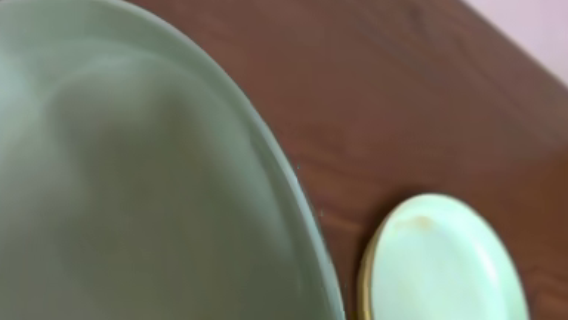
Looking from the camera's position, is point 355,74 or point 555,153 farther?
point 555,153

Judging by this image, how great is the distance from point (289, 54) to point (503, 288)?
0.274m

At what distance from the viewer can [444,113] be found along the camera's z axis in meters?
0.480

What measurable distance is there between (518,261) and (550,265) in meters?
0.065

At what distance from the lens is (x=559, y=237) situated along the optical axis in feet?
1.709

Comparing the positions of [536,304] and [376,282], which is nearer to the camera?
[376,282]

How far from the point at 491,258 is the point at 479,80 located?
0.759 ft

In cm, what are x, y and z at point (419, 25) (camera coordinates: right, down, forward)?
(14.6, -14.3, 51.3)

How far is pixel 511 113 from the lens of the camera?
0.559m

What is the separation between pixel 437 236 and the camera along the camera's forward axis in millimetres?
393

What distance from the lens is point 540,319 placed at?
445 millimetres

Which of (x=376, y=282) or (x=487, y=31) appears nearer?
(x=376, y=282)

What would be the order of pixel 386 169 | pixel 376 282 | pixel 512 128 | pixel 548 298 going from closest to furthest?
pixel 376 282
pixel 386 169
pixel 548 298
pixel 512 128

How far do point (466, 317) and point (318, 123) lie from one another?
0.204 meters

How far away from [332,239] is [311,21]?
0.622 ft

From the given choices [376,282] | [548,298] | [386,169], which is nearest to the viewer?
[376,282]

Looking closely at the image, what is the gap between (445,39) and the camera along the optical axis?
0.533m

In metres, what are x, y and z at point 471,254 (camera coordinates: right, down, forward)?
(0.167, 0.083, 0.406)

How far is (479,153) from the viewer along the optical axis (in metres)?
0.492

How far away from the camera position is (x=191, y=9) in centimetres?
35.2

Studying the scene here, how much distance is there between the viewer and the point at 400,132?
431 mm

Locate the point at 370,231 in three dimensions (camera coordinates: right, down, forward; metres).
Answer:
(0.068, 0.056, 0.366)

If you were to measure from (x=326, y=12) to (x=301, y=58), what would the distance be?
65 millimetres
